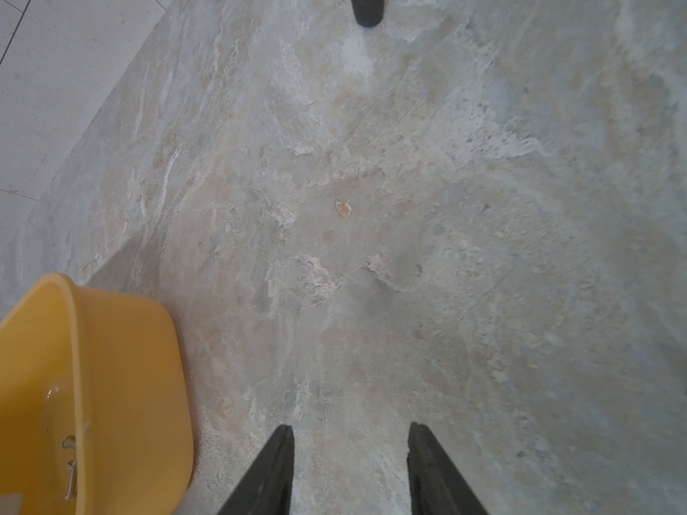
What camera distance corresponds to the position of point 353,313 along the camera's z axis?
150 millimetres

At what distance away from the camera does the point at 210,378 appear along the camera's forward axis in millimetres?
194

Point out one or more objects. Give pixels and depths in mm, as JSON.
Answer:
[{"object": "box", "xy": [84, 356], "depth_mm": 151}]

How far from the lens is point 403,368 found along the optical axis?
0.435 feet

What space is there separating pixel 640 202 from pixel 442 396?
0.100 m

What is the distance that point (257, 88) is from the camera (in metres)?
0.220

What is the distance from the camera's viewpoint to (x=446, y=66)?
0.486 feet

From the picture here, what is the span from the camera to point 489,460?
0.110m

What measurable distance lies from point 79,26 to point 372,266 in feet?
1.367

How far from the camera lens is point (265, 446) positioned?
0.263ft

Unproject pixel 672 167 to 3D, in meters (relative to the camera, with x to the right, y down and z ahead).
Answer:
(0.114, -0.029, 0.099)

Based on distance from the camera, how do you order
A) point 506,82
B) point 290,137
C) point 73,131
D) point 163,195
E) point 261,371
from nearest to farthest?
point 506,82 → point 261,371 → point 290,137 → point 163,195 → point 73,131

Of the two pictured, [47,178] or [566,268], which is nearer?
[566,268]

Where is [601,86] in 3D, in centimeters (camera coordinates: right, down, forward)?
(10.1, -6.2, 11.4)

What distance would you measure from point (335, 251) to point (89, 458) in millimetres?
149

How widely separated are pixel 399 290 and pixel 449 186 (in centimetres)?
5.2

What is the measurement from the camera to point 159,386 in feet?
0.589

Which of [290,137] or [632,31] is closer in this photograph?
[632,31]
